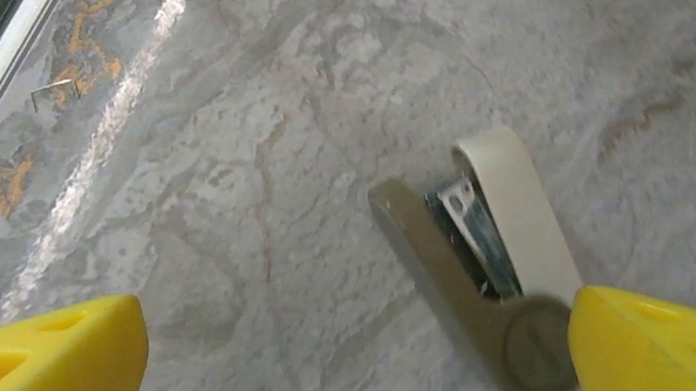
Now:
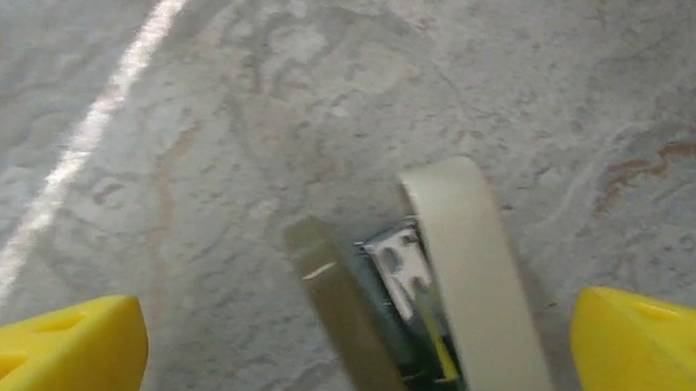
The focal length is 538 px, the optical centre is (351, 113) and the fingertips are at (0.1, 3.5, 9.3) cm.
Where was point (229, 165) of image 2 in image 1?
[315, 147]
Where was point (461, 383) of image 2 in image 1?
[516, 288]
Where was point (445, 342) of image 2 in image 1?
[501, 261]
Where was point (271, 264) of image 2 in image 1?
[354, 222]
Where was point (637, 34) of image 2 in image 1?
[618, 22]
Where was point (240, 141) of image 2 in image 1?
[321, 128]
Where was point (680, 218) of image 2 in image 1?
[663, 162]
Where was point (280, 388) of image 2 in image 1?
[371, 318]
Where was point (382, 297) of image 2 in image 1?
[451, 234]
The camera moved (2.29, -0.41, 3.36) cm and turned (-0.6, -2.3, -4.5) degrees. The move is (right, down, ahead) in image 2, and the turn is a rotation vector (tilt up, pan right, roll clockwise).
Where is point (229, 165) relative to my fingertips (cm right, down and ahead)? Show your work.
Match in image 1: (315, 147)
Lens distortion: small
Without the rotation = (315, 147) rotated by (0.6, 2.3, 4.5) degrees = (334, 139)
Shift in x = 334 - 229 = 105 px
Pixels from centre = 334 - 351 = -17 px
Depth = (focal length * move right - pixels from centre * move ahead) / shift = (538 * 2.29 - (-17) * 3.36) / 105 = (1232.02 - (-57.12)) / 105 = 1289.14 / 105 = 12.3 cm
Right of the camera = (x - centre x) * depth / focal length = (229 - 351) * 12.3 / 538 = -2.8 cm
Down from the camera = (y - centre y) * depth / focal length = (165 - 113) * 12.3 / 538 = 1.2 cm
Offset = (right, down, depth) - fingertips = (-2.8, 1.2, 12.3) - (0.1, 3.5, 9.3) = (-2.9, -2.3, 3.0) cm
Between the fingers? no
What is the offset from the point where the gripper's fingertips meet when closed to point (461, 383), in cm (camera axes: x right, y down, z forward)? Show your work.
Match in image 1: (516, 288)
Lens distortion: small
Without the rotation = (516, 288) rotated by (0.6, 2.3, 4.5) degrees = (525, 297)
Shift in y = 297 - 383 = -86 px
Pixels from centre = 297 - 113 = 184 px
Depth = (focal length * move down - pixels from centre * move ahead) / shift = (538 * (-0.41) - 184 * 3.36) / (-86) = (-220.58 - 618.24) / (-86) = -838.82 / (-86) = 9.8 cm
Right of the camera = (x - centre x) * depth / focal length = (461 - 351) * 9.8 / 538 = 2.0 cm
Down from the camera = (y - centre y) * depth / focal length = (383 - 113) * 9.8 / 538 = 4.9 cm
Offset = (right, down, depth) - fingertips = (2.0, 4.9, 9.8) - (0.1, 3.5, 9.3) = (1.9, 1.4, 0.5) cm
Between the fingers? maybe
